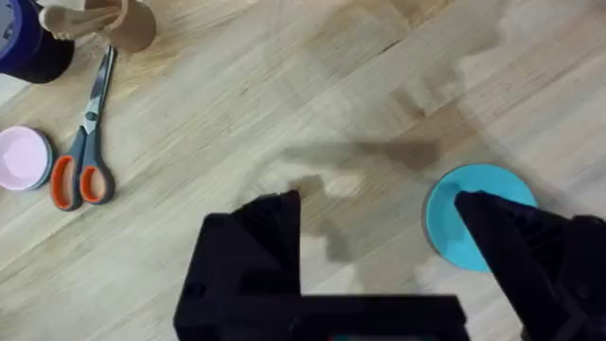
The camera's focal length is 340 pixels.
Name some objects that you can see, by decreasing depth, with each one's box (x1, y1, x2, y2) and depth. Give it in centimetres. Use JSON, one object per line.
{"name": "pink round lid", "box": [0, 126, 49, 190], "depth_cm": 43.2}
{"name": "scissors with orange handles", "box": [51, 46, 116, 211], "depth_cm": 42.2}
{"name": "brown cup", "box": [84, 0, 156, 53], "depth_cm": 39.6}
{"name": "dark blue container", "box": [0, 0, 74, 83], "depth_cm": 39.1}
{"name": "turquoise round lid", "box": [425, 164, 537, 272], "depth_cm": 37.5}
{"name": "wooden utensil", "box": [39, 6, 119, 40], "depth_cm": 33.9}

